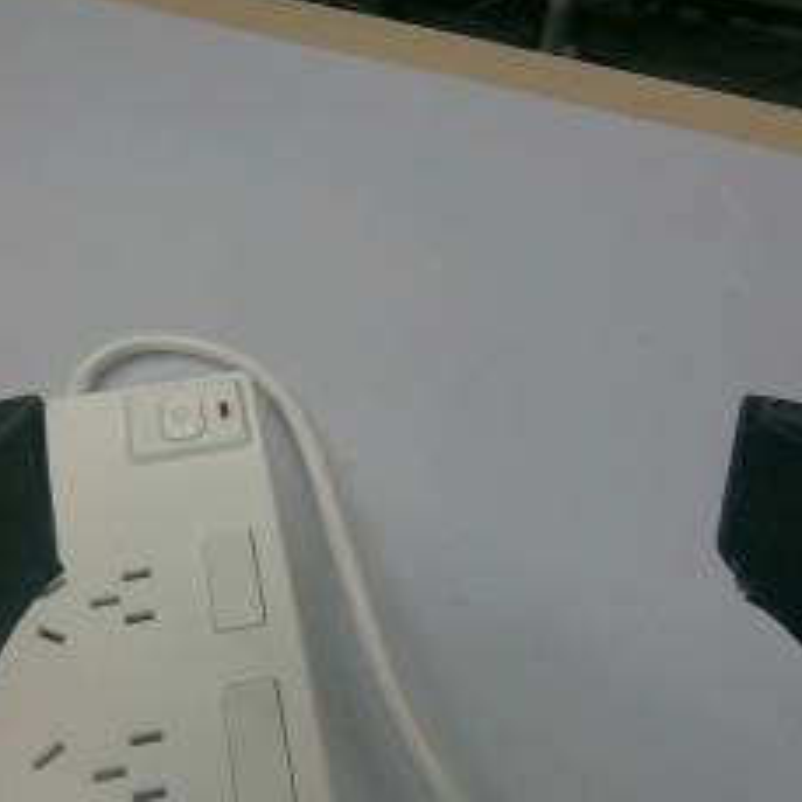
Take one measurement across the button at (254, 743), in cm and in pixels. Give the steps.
Actual size ≈ 1.4 cm
Opposite edges: (229, 747), (284, 739)
Size in the image = sqrt((284 - 229)^2 + (747 - 739)^2) = 56 px
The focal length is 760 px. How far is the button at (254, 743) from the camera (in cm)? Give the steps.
Distance = focal length * actual size / size in the image = 760 * 1.4 / 56 = 19.0 cm
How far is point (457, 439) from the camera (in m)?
0.272
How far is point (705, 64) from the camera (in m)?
1.518
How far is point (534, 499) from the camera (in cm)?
25.7
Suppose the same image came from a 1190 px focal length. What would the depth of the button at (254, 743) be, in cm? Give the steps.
Distance = focal length * actual size / size in the image = 1190 * 1.4 / 56 = 29.8 cm
